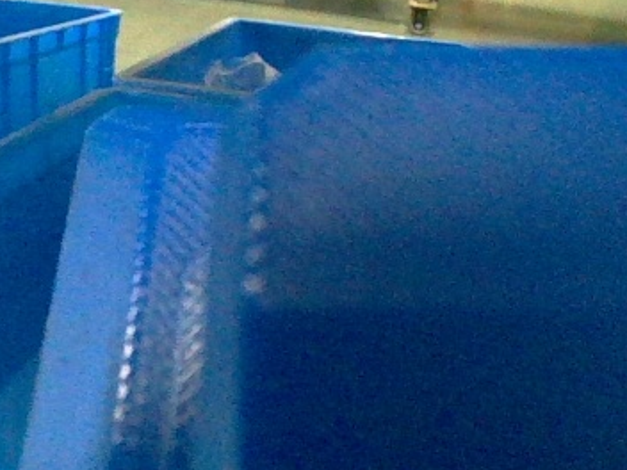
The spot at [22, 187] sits 434 millimeters from the camera.
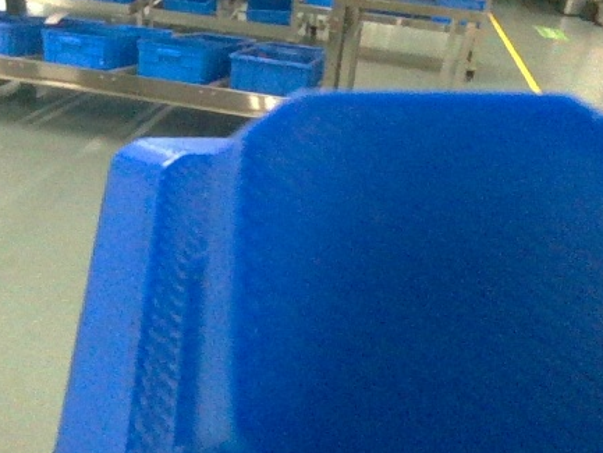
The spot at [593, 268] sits 61 millimeters from the camera.
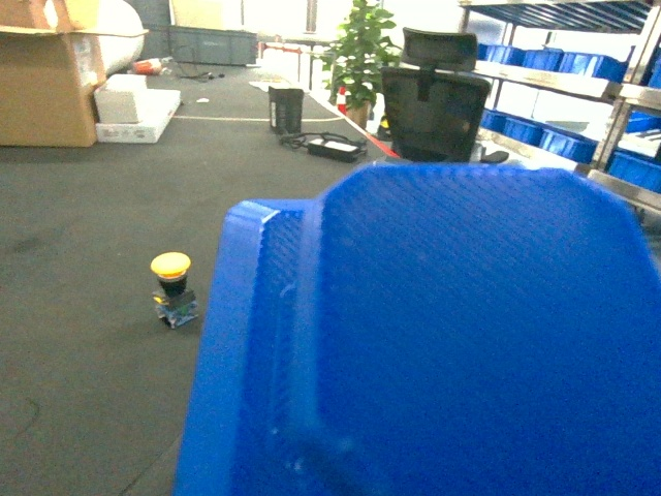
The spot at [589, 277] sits 75 millimeters from the camera.
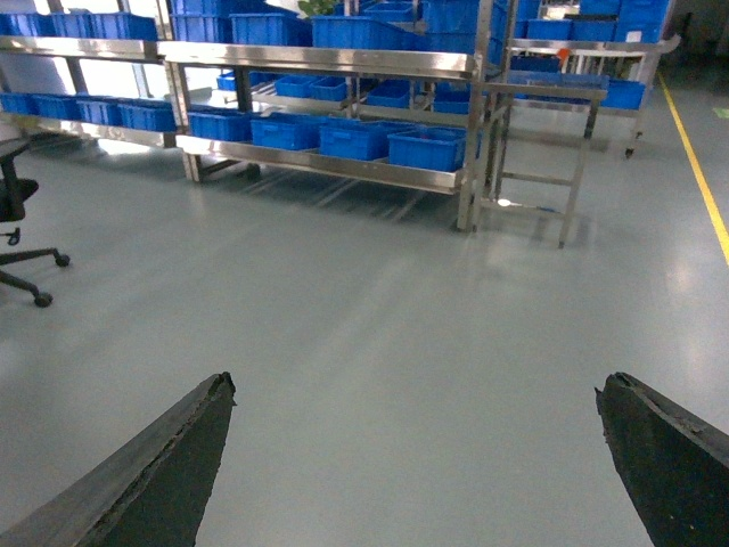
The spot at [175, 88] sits 2783 millimeters from the camera.
